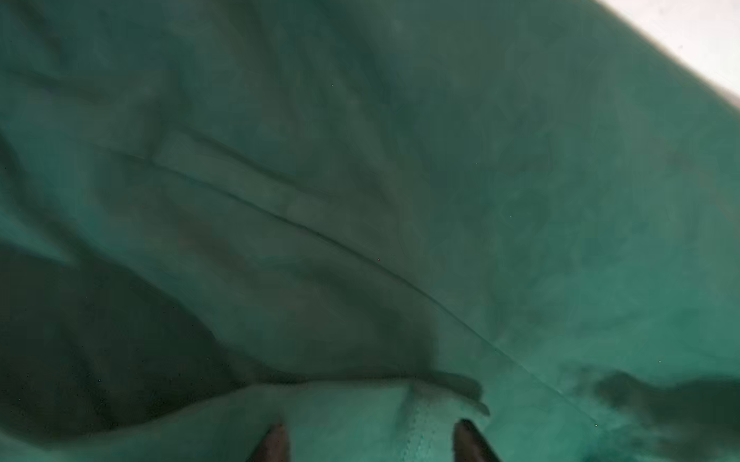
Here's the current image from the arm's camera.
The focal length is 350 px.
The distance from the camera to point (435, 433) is 108 millimeters.
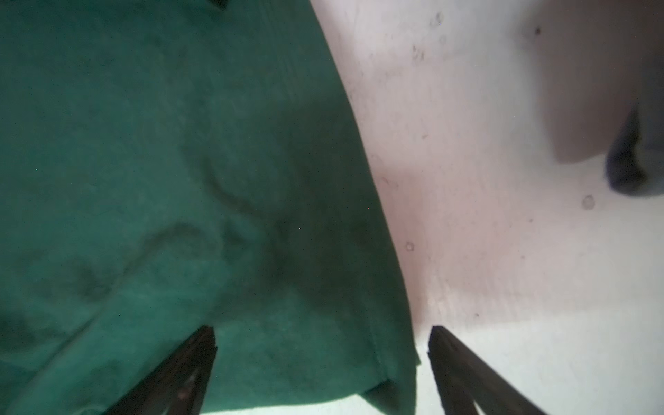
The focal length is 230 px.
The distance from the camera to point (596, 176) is 100 millimeters.
